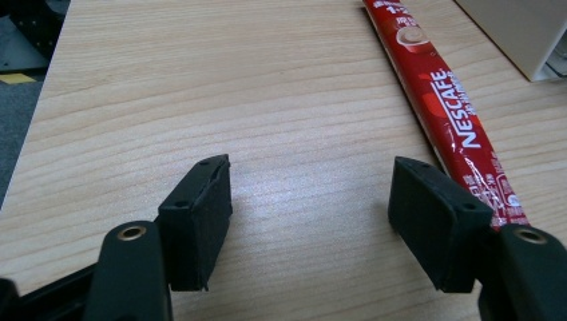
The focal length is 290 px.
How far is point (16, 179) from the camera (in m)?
0.114
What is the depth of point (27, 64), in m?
0.921
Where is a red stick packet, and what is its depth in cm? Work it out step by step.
Location: (443, 110)
Edges: (421, 125), (468, 100)
Size in pixels = √((468 - 421)² + (125 - 100)²) = 53 px
Physical size ≈ 2.1 cm
Depth = focal length × physical size / size in pixels = 290 × 2.1 / 53 = 11.5 cm
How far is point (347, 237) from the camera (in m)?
0.104
